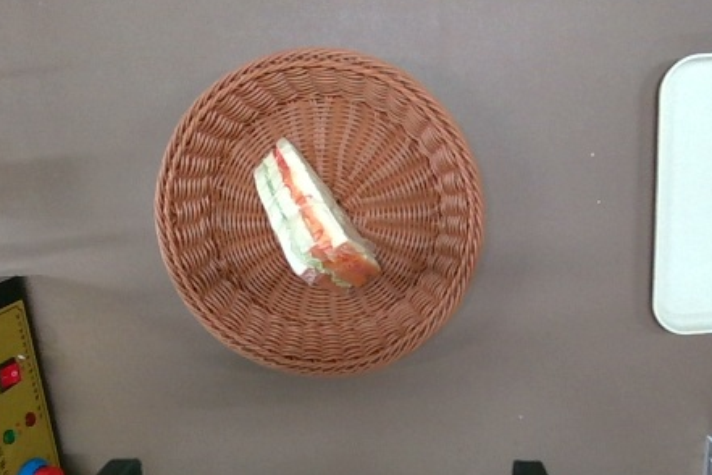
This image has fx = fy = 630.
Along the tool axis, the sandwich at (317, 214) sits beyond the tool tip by 35 centimeters.
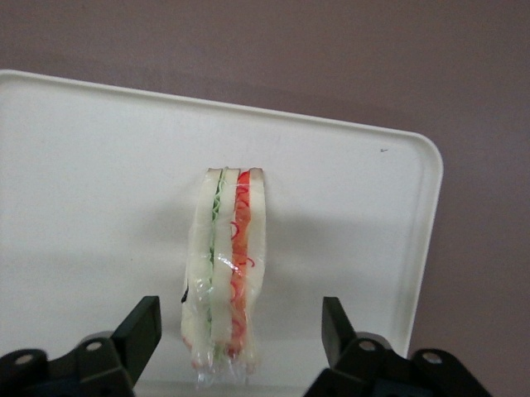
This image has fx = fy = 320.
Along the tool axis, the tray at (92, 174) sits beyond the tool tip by 10 centimeters.
